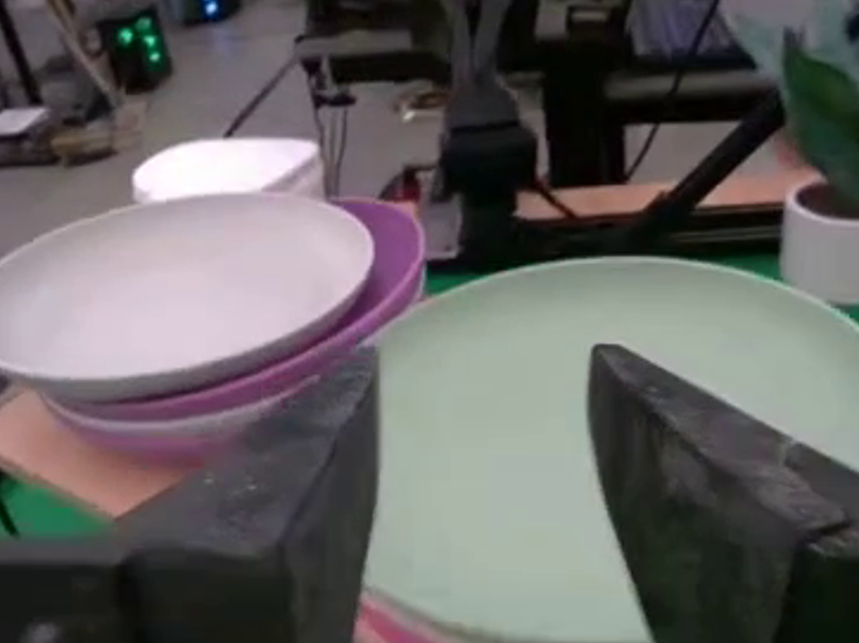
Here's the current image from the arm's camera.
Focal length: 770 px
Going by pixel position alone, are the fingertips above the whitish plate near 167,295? No.
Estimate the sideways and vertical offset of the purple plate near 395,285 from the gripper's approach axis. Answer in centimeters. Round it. The gripper should go 2 cm left and 8 cm down.
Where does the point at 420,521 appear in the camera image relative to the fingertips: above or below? The point at 420,521 appears below the fingertips in the camera image.
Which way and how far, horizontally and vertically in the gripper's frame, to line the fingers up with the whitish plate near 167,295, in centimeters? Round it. It's 16 cm left and 12 cm down.
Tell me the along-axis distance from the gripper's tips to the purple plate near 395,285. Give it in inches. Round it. 9 in from the fingertips.
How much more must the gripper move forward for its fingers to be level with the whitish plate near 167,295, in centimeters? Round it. The whitish plate near 167,295 is 32 cm ahead.
